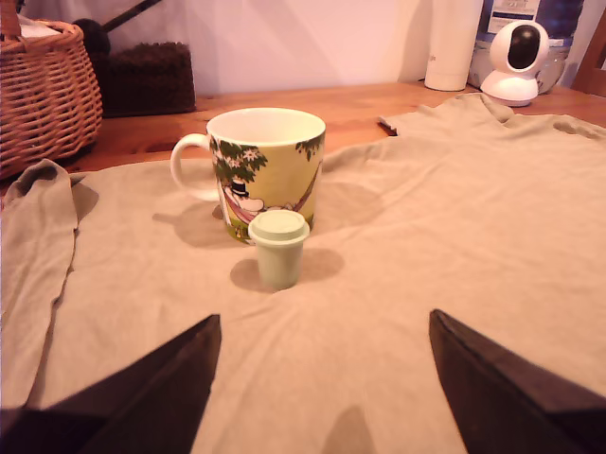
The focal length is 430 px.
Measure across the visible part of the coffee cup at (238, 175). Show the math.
Actual span ≈ 10.7 cm
Edge pixels: (172, 175), (319, 175)
Apparent span = 319 - 172 = 147 px
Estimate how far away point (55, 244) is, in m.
0.297
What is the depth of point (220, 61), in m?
0.659
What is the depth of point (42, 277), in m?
0.264
